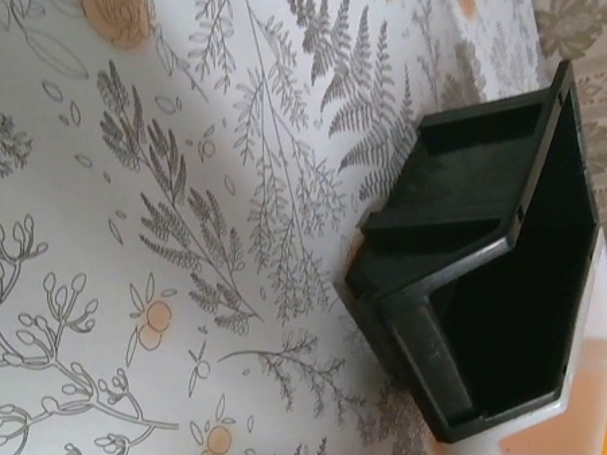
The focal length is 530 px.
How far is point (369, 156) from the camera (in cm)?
28.3
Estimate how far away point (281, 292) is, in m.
0.23
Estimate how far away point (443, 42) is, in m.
0.35
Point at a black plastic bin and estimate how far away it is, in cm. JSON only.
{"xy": [500, 298], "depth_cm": 33.8}
